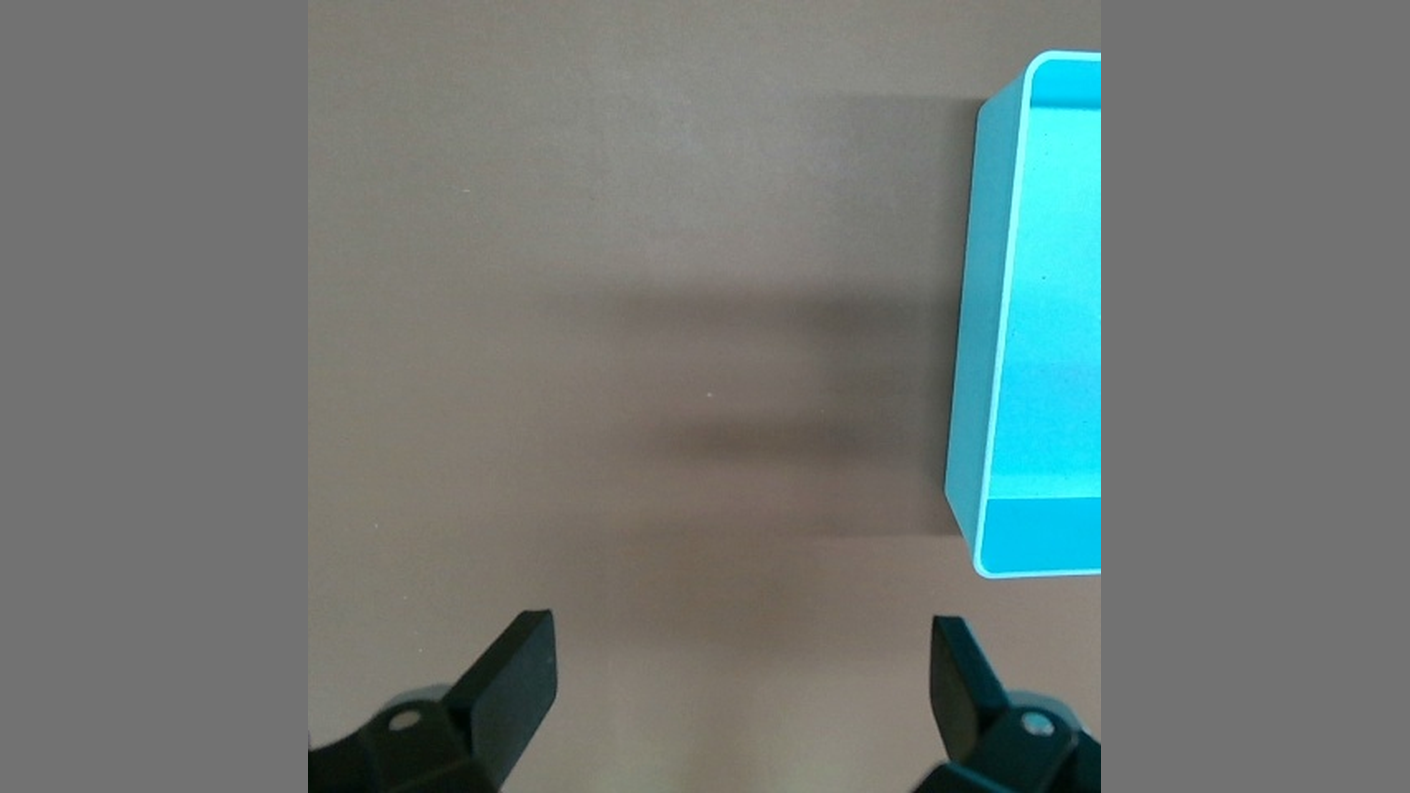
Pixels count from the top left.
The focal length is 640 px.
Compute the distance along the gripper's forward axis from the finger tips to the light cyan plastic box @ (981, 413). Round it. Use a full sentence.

Ignoring sideways offset, the light cyan plastic box @ (981, 413) is ahead of the fingertips along the tool axis by 26 cm.

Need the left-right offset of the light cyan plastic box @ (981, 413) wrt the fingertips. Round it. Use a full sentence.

The lateral shift required before the jaws line up with the light cyan plastic box @ (981, 413) is 14 cm right.

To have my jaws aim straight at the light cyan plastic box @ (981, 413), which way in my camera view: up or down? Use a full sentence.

To point right at the light cyan plastic box @ (981, 413), the image-frame shift for the gripper is up.

